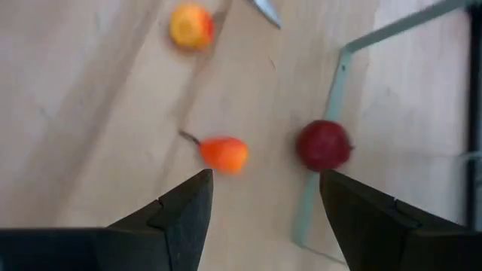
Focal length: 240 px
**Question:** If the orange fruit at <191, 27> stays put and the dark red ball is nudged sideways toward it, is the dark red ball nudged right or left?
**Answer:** left

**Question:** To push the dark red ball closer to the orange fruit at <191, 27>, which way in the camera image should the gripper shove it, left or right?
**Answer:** left

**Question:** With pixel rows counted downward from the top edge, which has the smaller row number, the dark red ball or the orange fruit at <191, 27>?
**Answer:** the orange fruit

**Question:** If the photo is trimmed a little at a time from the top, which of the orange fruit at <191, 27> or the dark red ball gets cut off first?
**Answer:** the orange fruit

